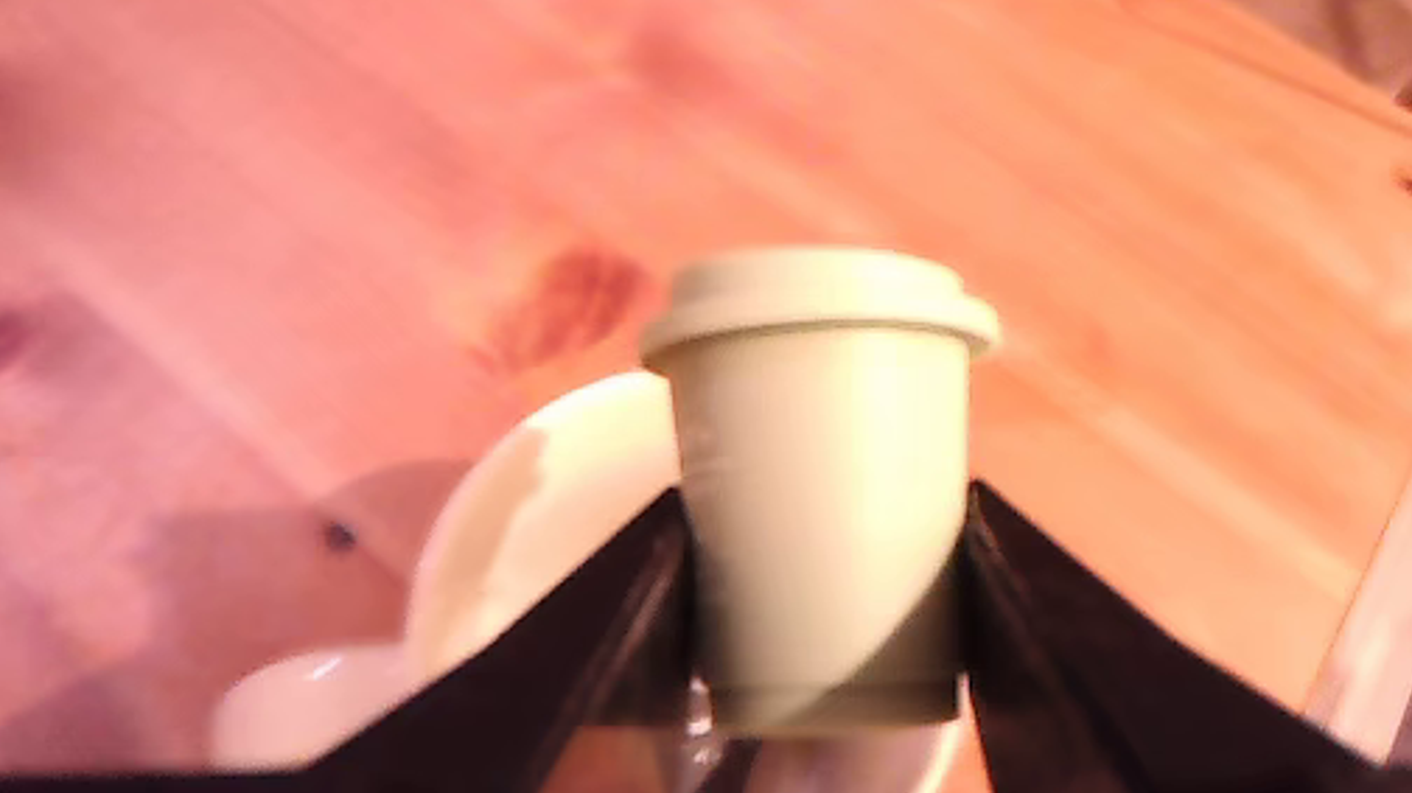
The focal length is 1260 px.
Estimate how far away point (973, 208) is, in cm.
35.0
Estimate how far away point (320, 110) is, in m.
0.33
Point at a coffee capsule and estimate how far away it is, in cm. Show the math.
Pixel: (825, 500)
Edges: (820, 247), (820, 732)
Size in pixels = 732 - 247 = 485 px
Actual size ≈ 4.3 cm
Distance from the camera = focal length × actual size / size in pixels = 1260 × 4.3 / 485 = 11.2 cm
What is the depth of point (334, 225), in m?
0.30
